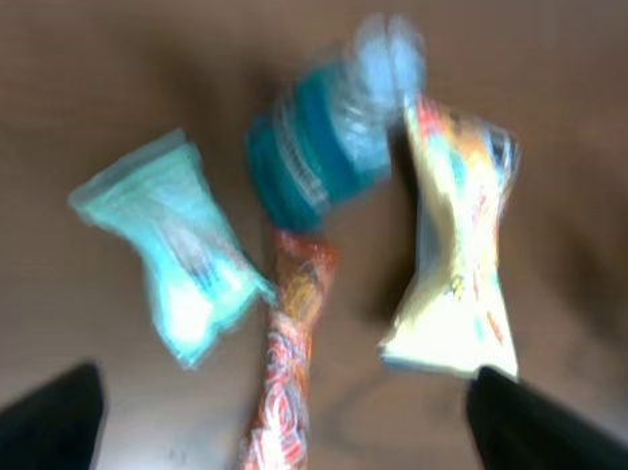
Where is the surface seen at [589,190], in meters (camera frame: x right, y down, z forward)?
(0.281, -0.046, 0.465)

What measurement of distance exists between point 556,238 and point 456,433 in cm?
21.1

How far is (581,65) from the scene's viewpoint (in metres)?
0.501

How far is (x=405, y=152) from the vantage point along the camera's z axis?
0.393 meters

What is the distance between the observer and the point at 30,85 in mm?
292

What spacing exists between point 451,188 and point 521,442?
0.262m

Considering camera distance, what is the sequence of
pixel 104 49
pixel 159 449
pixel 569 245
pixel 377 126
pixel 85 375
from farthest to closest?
pixel 569 245 > pixel 104 49 > pixel 159 449 > pixel 377 126 > pixel 85 375

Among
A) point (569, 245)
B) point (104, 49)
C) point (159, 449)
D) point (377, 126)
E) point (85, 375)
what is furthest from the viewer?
point (569, 245)

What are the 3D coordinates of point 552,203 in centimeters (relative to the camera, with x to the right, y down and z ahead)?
(23.2, -3.1, 44.3)

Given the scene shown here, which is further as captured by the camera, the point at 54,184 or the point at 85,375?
the point at 54,184

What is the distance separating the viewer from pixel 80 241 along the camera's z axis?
0.284 metres

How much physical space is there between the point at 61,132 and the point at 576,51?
0.530 metres

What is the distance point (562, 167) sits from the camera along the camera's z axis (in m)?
0.459

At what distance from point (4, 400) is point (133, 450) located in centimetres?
8.4

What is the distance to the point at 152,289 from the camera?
29.5 cm

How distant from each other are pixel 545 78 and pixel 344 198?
1.174 ft

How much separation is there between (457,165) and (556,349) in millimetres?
209

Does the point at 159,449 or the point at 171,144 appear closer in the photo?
the point at 159,449

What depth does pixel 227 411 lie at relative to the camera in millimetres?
298

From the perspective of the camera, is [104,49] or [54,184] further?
[104,49]

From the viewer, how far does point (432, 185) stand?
0.328m

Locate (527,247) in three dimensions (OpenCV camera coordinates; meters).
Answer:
(0.198, 0.012, 0.421)

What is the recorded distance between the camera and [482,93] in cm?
44.0
